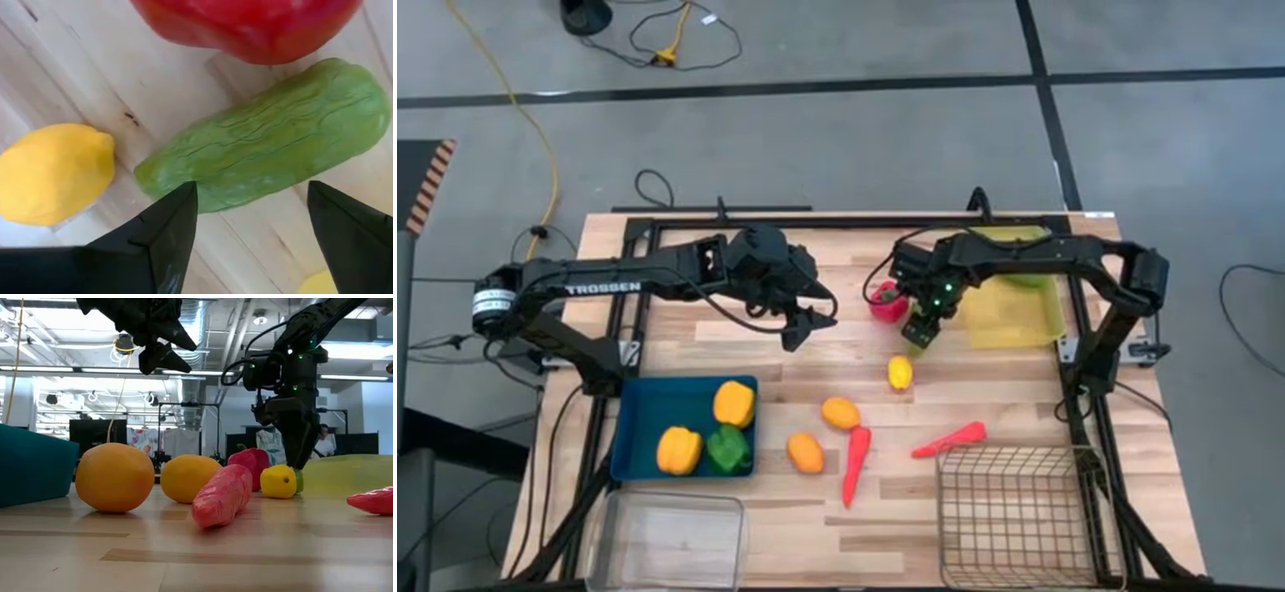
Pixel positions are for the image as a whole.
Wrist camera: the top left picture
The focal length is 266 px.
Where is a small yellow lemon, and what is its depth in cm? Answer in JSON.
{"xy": [49, 171], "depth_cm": 12.3}
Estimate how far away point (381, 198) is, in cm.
15.3
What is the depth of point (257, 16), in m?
0.07
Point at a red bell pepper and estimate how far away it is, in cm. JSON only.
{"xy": [249, 20], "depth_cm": 6.5}
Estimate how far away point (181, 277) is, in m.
0.08
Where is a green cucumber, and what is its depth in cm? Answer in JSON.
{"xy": [266, 139], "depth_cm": 11.4}
